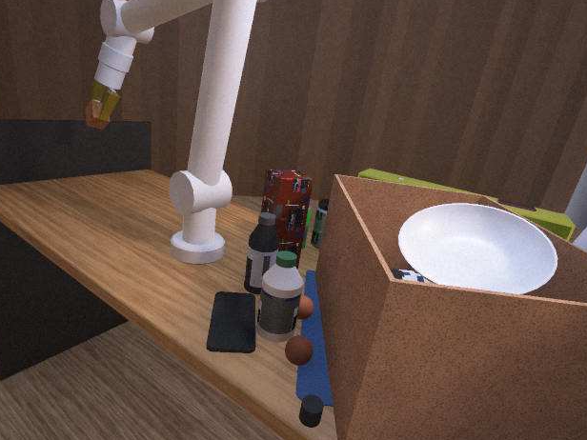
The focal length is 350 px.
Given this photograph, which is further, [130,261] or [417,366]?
[130,261]

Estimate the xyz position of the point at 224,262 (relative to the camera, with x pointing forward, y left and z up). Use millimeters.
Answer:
(739, 147, -90)

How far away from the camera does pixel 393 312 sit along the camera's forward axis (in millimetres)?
307

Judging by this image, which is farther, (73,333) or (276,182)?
(73,333)

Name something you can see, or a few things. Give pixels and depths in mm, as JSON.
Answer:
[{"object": "bottle", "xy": [279, 299], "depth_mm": 504}, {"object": "ball", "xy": [298, 350], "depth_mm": 472}, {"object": "phone", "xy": [232, 323], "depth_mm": 545}, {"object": "bowl", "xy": [477, 249], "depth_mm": 516}]

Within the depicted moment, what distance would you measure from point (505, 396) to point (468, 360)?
0.063 metres

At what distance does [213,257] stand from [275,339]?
26.1cm

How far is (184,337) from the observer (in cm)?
51.1

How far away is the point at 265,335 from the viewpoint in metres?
0.531

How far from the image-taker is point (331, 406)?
1.428 ft

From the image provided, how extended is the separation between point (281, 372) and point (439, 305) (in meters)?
0.260

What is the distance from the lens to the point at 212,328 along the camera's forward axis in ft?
1.728

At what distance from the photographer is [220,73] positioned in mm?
582

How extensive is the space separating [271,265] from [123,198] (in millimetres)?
599

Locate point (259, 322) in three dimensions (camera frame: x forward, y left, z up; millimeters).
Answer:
(536, 52, -157)

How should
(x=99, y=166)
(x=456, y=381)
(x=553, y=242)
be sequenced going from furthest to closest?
(x=99, y=166), (x=553, y=242), (x=456, y=381)

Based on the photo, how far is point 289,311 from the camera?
1.693ft

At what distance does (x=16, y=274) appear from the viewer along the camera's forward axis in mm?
1064
